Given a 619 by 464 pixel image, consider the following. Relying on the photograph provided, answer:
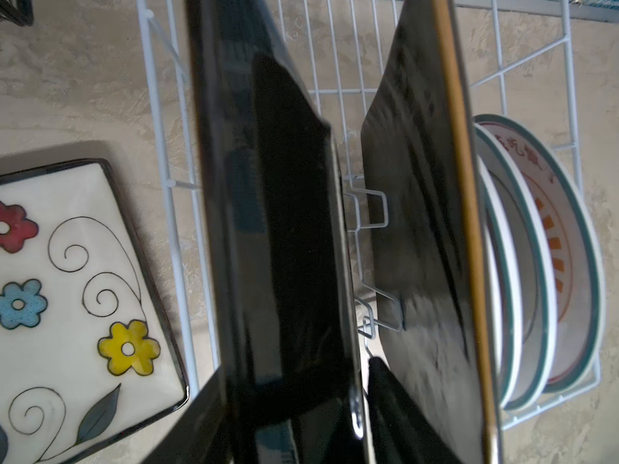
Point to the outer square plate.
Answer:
(288, 224)

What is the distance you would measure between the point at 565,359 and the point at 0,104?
41.6 cm

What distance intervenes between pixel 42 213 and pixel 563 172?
0.35 meters

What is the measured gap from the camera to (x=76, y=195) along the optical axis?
208mm

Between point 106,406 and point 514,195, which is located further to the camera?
point 106,406

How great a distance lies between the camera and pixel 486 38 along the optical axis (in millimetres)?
341

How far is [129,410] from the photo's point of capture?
223 millimetres

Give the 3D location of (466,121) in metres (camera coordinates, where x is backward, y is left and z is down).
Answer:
(-0.065, -0.039, -0.026)

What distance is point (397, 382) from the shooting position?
0.266ft

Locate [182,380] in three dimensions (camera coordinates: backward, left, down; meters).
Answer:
(-0.233, 0.114, 0.124)

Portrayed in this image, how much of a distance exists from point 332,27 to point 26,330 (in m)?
0.38

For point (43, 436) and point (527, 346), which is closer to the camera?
point (527, 346)

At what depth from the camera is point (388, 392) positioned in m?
0.08

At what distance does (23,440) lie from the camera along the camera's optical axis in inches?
7.97

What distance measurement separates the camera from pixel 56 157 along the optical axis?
21.1cm

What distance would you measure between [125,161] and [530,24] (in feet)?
1.76

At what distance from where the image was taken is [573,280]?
5.09 inches

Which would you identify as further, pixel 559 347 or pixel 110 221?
pixel 110 221
